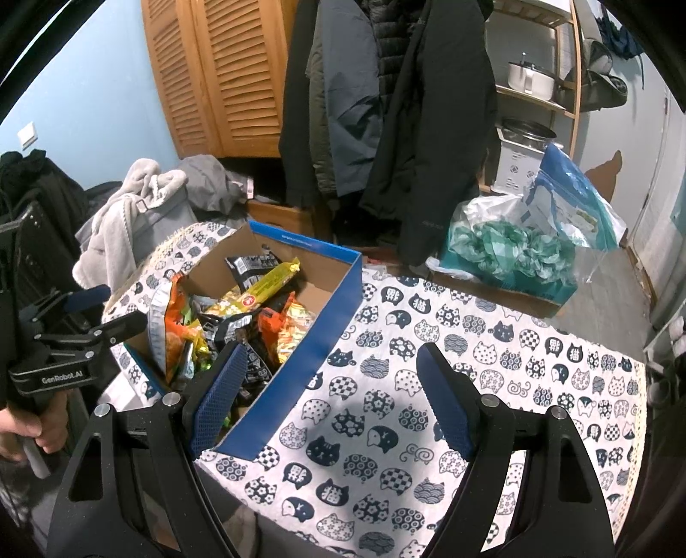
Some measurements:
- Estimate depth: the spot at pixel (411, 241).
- Approx. 53.1 cm.
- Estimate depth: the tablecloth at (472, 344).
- Approx. 36.2 cm.
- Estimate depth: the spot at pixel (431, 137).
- Approx. 42.0 cm.
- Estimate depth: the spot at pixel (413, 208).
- Approx. 50.1 cm.
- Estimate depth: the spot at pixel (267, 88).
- Approx. 62.3 cm.
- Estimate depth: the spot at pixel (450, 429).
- Approx. 7.3 cm.
